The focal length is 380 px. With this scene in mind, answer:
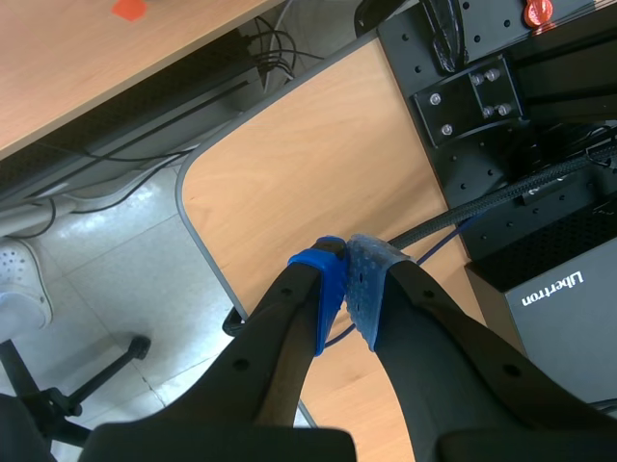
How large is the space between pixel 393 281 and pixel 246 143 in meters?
0.30

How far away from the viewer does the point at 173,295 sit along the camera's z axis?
120.7 centimetres

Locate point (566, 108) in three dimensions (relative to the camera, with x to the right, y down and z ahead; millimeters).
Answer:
(174, -89, 257)

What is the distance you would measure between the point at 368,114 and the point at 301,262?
0.960 ft

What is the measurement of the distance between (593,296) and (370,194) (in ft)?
0.72

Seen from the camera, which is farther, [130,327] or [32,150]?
[130,327]

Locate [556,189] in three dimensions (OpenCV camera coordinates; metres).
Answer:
(0.246, -0.049, 0.377)

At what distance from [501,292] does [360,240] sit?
0.857ft

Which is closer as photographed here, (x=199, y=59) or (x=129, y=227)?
(x=199, y=59)

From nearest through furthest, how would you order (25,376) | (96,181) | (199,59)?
(199,59) → (96,181) → (25,376)

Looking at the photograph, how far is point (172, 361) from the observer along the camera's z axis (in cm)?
126.4

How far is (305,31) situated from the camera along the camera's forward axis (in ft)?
3.27

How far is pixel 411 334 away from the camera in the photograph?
0.09 m

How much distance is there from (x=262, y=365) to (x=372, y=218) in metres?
0.33

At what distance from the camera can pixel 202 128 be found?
0.81m

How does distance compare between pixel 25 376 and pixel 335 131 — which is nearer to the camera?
pixel 335 131

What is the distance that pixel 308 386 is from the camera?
434mm

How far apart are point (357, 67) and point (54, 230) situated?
3.698 ft

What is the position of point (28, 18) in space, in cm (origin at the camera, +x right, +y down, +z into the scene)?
(-25.5, -19.8, 33.9)

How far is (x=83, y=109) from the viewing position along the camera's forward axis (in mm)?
374

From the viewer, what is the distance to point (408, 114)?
36.7cm

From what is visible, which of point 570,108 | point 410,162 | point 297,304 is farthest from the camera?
point 410,162

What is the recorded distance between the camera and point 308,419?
0.45 m
